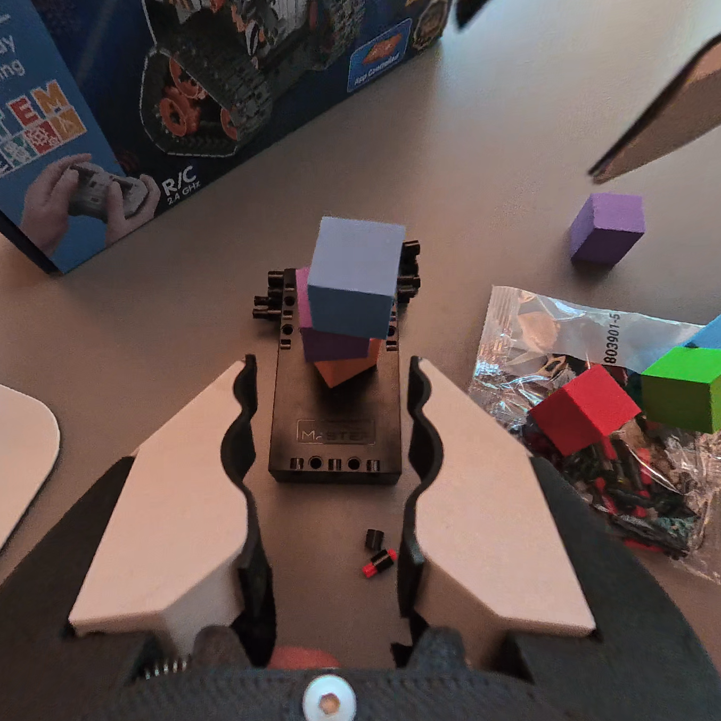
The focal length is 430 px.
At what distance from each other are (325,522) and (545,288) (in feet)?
0.570

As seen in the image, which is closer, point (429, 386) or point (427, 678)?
point (427, 678)

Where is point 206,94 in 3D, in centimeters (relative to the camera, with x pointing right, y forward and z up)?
(-8.1, 23.5, 13.5)

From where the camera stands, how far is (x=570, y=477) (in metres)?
0.189

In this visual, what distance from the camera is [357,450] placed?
0.588ft

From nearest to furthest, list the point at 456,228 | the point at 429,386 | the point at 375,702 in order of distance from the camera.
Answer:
the point at 375,702
the point at 429,386
the point at 456,228

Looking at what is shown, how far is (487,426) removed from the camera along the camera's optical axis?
0.334ft

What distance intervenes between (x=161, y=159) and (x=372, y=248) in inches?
6.88

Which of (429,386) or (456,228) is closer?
(429,386)

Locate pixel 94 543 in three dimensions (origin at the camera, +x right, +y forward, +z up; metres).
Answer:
(-0.045, 0.067, -0.031)

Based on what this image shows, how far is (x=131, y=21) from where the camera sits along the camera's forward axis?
0.187 m

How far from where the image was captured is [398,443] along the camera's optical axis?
18.1cm

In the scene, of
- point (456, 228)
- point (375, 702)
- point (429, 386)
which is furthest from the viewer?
point (456, 228)

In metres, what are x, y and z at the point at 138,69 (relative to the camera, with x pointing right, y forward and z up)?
(-0.100, 0.201, 0.127)

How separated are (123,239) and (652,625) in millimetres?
291

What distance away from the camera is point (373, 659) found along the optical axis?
16.3 cm

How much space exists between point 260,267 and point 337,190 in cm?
7.3

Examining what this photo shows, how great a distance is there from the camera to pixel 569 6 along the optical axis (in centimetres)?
36.6

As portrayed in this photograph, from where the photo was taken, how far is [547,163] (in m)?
0.293

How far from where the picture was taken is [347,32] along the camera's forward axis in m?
0.275

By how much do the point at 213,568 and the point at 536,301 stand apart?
0.218 meters

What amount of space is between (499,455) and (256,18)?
9.54 inches
